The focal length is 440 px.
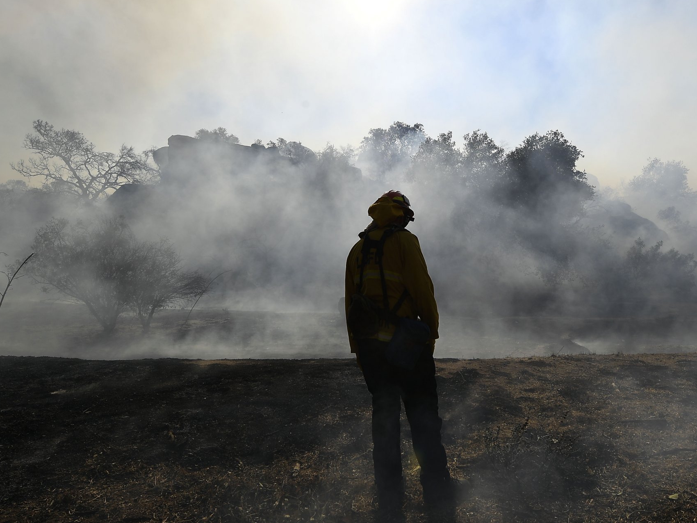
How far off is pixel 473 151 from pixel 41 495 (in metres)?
27.0

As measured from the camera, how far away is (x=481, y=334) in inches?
554

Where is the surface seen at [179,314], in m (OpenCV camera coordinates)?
(-6.25, 1.94, 16.96)

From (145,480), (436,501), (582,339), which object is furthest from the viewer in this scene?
(582,339)

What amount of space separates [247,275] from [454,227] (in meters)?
10.8

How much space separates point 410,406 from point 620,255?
1023 inches

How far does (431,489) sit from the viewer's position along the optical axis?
2557mm

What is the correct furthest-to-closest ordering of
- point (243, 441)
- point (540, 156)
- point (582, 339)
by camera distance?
point (540, 156)
point (582, 339)
point (243, 441)

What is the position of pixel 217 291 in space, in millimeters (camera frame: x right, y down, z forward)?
(-6288, 1429, 21907)

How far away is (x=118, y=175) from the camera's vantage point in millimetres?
27947

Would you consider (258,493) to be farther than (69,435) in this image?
No

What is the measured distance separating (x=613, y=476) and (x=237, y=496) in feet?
7.71

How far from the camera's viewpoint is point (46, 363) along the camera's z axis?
21.3 ft

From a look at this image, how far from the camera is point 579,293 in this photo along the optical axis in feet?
66.3

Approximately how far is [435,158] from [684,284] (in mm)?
15595

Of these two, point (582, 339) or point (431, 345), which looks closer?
point (431, 345)

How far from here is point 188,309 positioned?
1933 centimetres

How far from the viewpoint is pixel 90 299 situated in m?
13.7

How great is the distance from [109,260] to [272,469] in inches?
477

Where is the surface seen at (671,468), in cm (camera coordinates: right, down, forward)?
(210, 133, 277)

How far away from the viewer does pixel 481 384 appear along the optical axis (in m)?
5.02

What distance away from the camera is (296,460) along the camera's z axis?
3.27 m

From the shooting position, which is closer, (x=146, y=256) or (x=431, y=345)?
(x=431, y=345)
